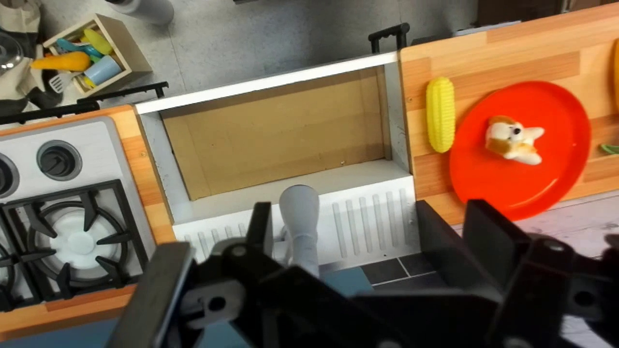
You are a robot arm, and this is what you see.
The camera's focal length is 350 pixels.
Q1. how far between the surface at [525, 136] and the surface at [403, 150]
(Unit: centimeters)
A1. 14.4

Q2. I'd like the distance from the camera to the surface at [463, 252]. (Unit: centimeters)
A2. 36.2

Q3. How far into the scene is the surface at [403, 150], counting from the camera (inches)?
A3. 19.2

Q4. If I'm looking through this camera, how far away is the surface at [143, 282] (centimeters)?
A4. 9.8

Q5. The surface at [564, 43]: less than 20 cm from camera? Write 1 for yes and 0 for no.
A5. 0

